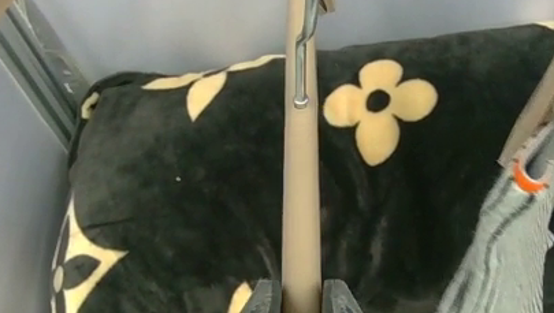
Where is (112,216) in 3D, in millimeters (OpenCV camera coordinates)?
(-149, 56, 547)

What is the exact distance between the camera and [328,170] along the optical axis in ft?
1.70

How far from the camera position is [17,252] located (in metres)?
0.60

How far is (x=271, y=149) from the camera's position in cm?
53.4

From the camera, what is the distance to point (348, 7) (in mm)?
646

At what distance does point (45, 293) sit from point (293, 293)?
573mm

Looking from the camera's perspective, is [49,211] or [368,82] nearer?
[368,82]

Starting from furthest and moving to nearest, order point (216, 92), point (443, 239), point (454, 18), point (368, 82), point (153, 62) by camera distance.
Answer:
point (153, 62) → point (454, 18) → point (216, 92) → point (368, 82) → point (443, 239)

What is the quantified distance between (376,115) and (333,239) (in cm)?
11.8

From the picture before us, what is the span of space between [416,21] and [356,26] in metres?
0.07

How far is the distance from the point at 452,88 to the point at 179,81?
11.31 inches

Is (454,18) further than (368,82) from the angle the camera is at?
Yes

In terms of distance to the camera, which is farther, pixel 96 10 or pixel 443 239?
pixel 96 10

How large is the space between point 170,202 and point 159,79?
19.2cm

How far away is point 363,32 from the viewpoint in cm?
66.4

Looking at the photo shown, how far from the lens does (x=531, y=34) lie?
1.933ft

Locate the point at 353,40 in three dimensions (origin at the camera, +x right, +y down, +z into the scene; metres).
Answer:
(0.087, -0.128, 0.672)

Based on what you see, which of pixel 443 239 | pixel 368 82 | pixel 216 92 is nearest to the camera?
pixel 443 239

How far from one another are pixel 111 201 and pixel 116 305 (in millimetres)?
96

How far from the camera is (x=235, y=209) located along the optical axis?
52.0 centimetres

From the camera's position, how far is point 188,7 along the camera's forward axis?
0.65m

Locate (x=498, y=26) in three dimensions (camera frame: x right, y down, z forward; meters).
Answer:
(0.244, -0.142, 0.652)

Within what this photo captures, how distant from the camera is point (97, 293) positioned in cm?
54.1
